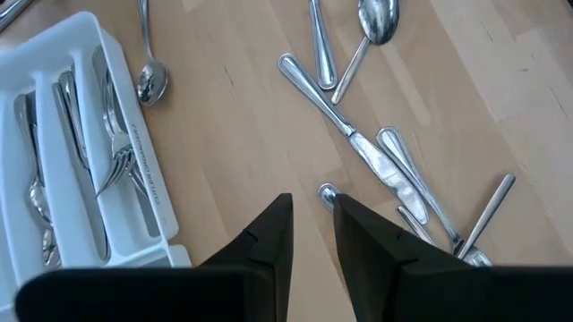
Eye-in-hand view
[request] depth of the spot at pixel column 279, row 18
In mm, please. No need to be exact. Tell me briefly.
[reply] Estimated at 318 millimeters.
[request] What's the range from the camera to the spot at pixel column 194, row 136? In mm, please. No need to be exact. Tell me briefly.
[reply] Roughly 326 millimeters from the viewpoint.
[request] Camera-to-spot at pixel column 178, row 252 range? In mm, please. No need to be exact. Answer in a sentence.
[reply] It's 290 millimeters away.
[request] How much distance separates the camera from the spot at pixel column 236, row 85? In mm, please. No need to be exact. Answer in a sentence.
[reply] The spot at pixel column 236, row 85 sits about 322 millimeters away.
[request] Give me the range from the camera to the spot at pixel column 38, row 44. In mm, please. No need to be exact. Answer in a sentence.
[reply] I'd say 324 millimeters.
